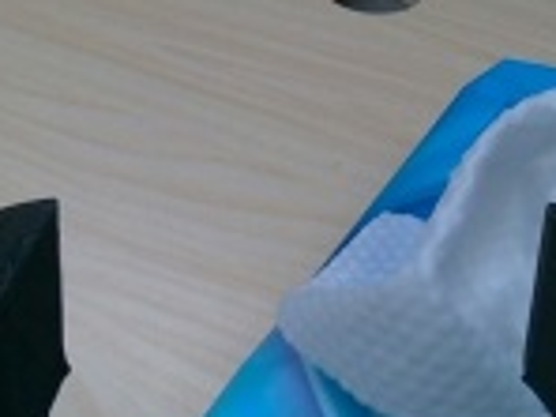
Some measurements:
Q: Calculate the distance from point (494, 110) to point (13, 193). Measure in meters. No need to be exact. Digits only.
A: 0.17
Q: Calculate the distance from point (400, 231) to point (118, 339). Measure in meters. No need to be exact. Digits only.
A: 0.10
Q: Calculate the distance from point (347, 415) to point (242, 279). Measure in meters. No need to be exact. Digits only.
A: 0.11
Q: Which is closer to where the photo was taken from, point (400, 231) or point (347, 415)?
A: point (347, 415)
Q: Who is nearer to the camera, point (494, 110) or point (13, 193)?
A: point (494, 110)
